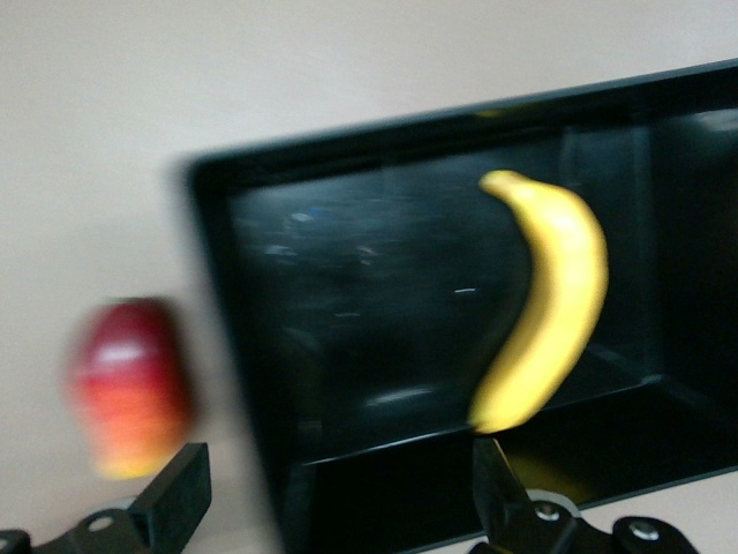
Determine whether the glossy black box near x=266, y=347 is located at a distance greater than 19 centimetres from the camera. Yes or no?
Yes.
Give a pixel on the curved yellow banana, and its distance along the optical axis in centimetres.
x=548, y=300, 30.7 centimetres
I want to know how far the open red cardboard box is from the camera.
Not in view.
